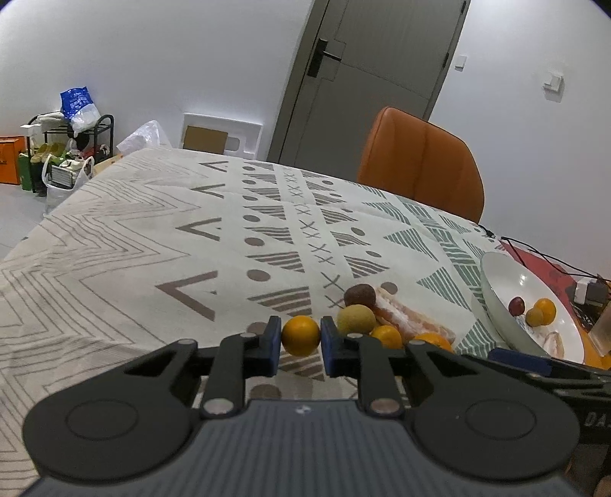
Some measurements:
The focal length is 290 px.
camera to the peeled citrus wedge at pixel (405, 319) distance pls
approximately 0.214 m
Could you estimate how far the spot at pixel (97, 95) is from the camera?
approximately 1.154 m
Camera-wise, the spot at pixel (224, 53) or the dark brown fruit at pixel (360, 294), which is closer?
the dark brown fruit at pixel (360, 294)
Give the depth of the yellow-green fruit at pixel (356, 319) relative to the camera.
approximately 0.197 m
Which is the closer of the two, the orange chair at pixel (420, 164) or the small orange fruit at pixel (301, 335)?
the small orange fruit
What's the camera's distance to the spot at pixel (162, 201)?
approximately 0.277 m
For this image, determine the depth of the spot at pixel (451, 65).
approximately 1.288 m
